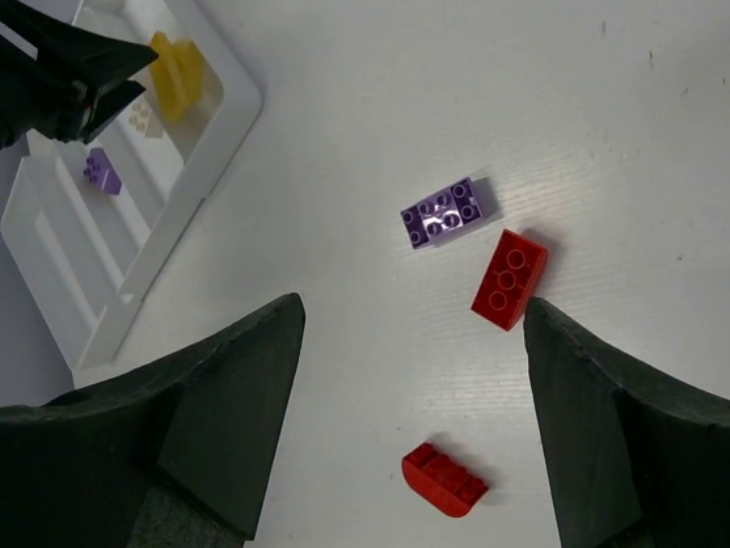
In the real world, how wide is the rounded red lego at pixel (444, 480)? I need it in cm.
4 cm
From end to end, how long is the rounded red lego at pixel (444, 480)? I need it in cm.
6 cm
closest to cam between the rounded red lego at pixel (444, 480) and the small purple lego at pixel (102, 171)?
the rounded red lego
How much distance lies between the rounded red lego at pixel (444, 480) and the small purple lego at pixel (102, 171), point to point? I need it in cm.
53 cm
